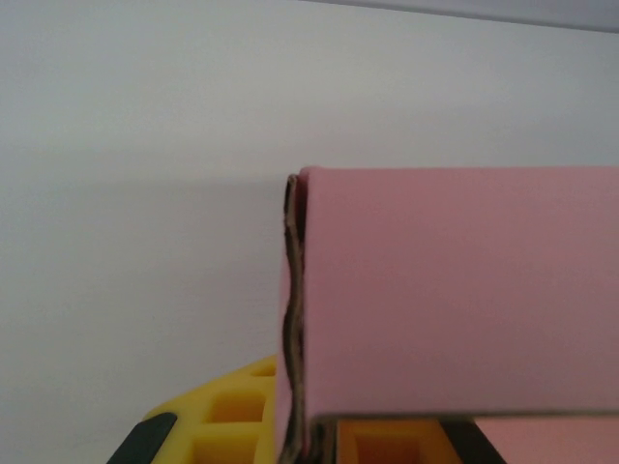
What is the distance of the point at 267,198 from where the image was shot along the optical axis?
0.931 feet

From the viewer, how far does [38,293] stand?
0.22 meters

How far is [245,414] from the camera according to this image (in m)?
0.07

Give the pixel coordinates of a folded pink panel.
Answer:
(455, 309)

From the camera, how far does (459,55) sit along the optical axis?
17.18 inches

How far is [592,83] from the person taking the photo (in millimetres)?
465

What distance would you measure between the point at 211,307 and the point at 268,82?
218mm

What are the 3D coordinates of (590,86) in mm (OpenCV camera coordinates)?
(349, -179, 462)

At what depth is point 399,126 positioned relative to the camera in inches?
13.94

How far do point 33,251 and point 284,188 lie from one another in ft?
0.56

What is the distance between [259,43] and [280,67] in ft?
0.12

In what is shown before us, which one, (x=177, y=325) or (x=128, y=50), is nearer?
(x=177, y=325)

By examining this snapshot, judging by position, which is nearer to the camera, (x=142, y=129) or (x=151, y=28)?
(x=142, y=129)

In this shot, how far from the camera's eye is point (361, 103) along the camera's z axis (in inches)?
14.11

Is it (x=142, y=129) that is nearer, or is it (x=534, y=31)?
(x=142, y=129)

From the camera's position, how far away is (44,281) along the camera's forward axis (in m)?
0.22

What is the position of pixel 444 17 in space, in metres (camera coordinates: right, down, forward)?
(0.174, -0.270, 0.473)

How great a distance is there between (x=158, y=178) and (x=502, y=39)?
45.8 centimetres
